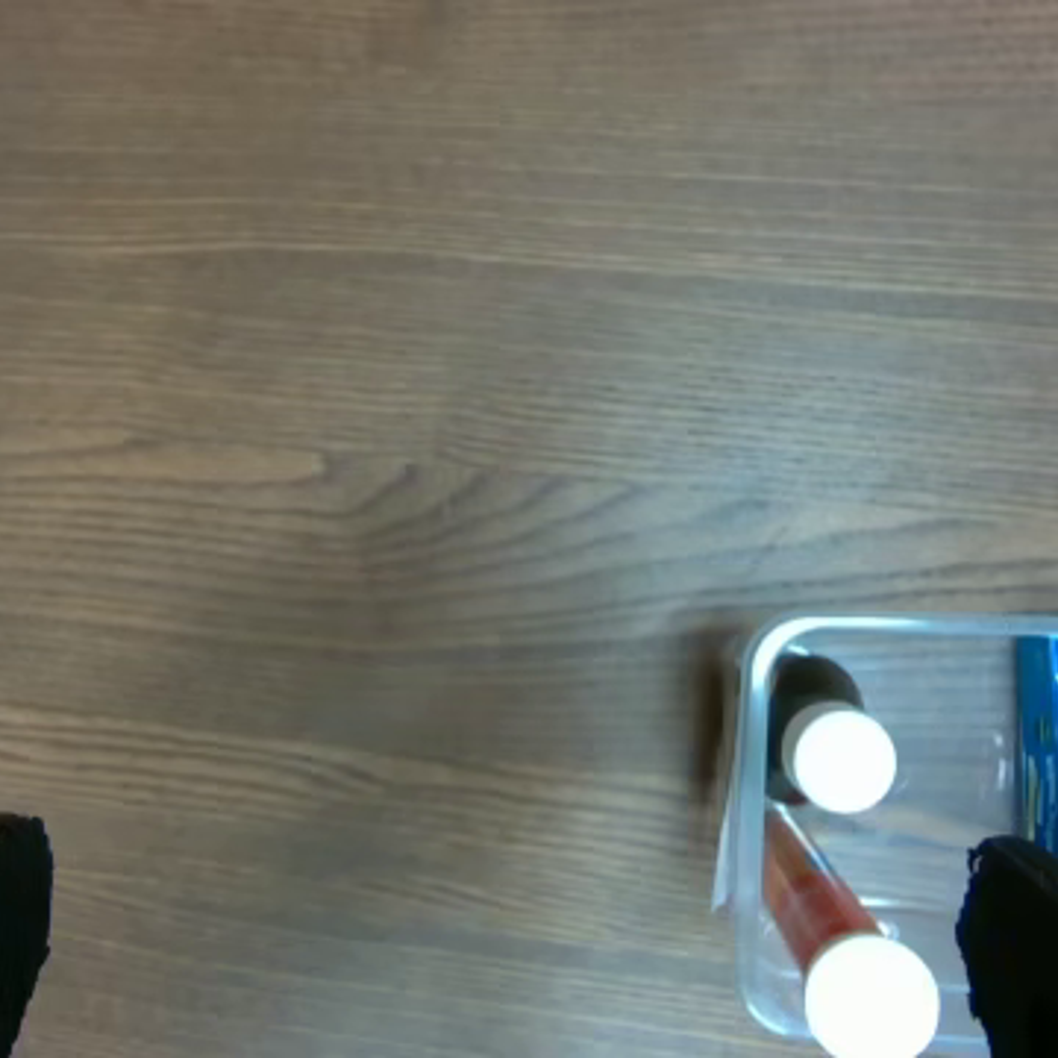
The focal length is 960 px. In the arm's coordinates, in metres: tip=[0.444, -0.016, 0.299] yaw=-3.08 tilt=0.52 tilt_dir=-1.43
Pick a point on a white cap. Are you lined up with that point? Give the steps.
White cap: at (874, 1003)
Spot straight below the gripper: (530, 657)
Gap right in the image: about 0.093 m
Gap up in the image: about -0.079 m
Image right, in the arm's axes = (cos(yaw), sin(yaw)) = (cos(-3.08), sin(-3.08)) = (-0.998, -0.062)
Image up, in the arm's axes = (-sin(yaw), cos(yaw)) = (0.062, -0.998)
Move = gap right * image right + gap up * image up = 0.093 * (-0.998, -0.062) + (-0.079) * (0.062, -0.998) = (-0.098, 0.073) m
Target = tip + move = (0.444, -0.016) + (-0.098, 0.073) = (0.346, 0.057) m
Distance to move = sqrt((-0.098)^2 + 0.073^2) = 0.122 m
Lined up (within 0.02 m)? 0.122 >= 0.02, so no
